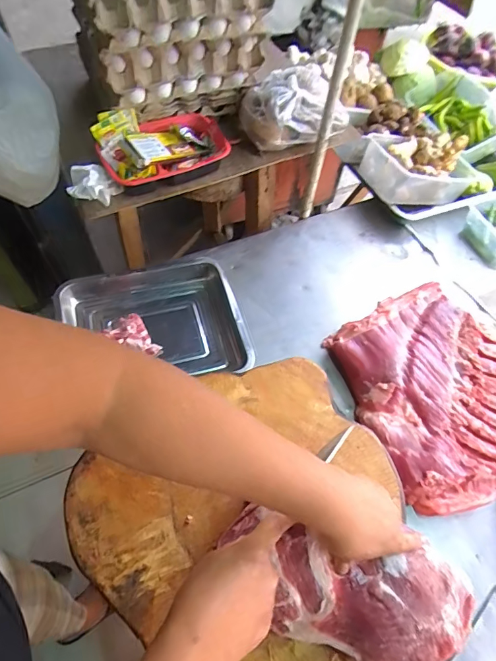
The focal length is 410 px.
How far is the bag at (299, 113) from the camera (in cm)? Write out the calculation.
Endpoints: (245, 134), (340, 102)
Real size ≈ 18.3 cm
Size in pixels = sqrt((340 - 245)^2 + (134 - 102)^2) = 100 px
Depth = focal length * real size / size in pixels = 410 * 18.3 / 100 = 75.0 cm
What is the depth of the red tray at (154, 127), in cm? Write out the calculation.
Endpoints: (102, 165), (222, 131)
Real size ≈ 22.2 cm
Size in pixels = sqrt((222 - 102)^2 + (165 - 131)^2) = 125 px
Depth = focal length * real size / size in pixels = 410 * 22.2 / 125 = 72.8 cm
